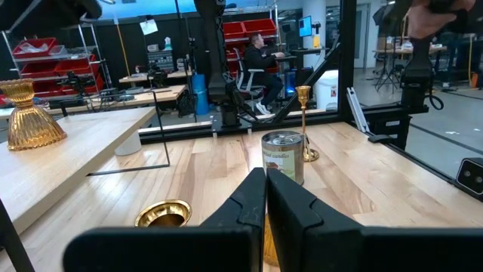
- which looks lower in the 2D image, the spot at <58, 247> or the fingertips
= the spot at <58, 247>
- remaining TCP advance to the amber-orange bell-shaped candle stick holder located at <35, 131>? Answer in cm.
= 22.6
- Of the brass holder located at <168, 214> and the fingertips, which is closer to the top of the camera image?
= the fingertips
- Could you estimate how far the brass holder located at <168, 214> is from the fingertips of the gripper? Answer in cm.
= 28.8
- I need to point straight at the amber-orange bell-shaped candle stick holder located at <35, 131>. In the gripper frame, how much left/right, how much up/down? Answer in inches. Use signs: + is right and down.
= [-12.0, 2.0]
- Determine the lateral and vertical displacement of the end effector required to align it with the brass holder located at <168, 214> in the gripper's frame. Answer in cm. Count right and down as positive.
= [-12.0, 17.0]
